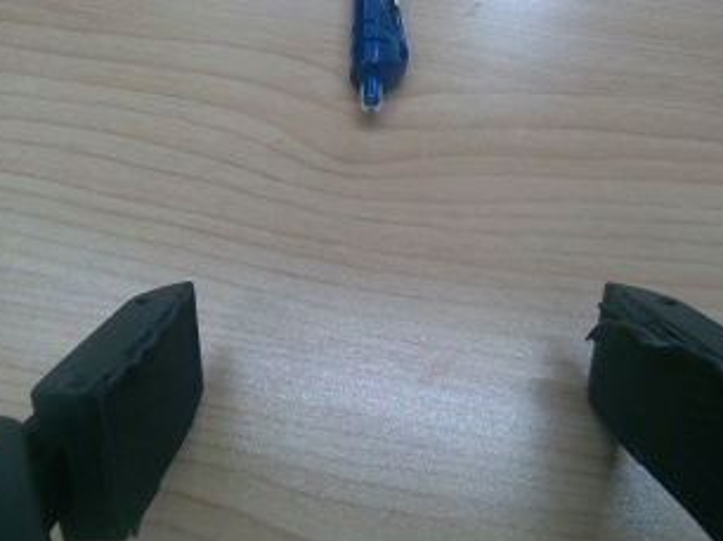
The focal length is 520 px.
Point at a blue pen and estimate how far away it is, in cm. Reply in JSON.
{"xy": [379, 27], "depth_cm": 14.5}
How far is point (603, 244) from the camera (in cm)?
12.1
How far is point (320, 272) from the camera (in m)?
0.12
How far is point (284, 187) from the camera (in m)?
0.13
